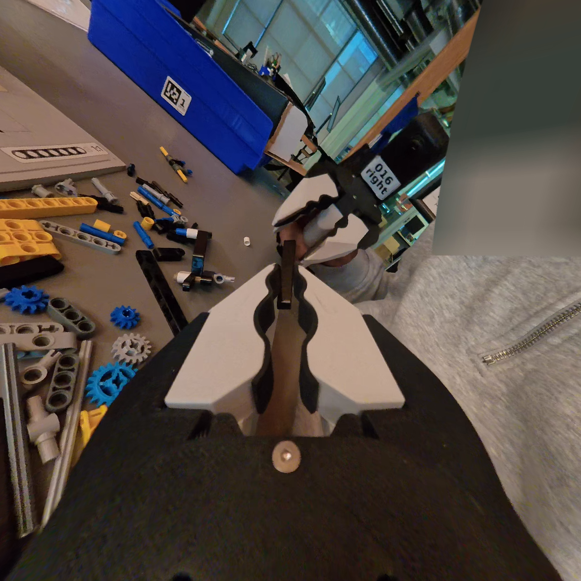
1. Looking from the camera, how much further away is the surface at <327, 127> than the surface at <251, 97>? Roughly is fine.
2389 millimeters
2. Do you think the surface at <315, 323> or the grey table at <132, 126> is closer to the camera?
the surface at <315, 323>
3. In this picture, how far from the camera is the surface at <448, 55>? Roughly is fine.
2100 millimeters
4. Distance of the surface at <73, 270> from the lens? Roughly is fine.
138 millimeters
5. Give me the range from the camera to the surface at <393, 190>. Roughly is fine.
261 millimeters
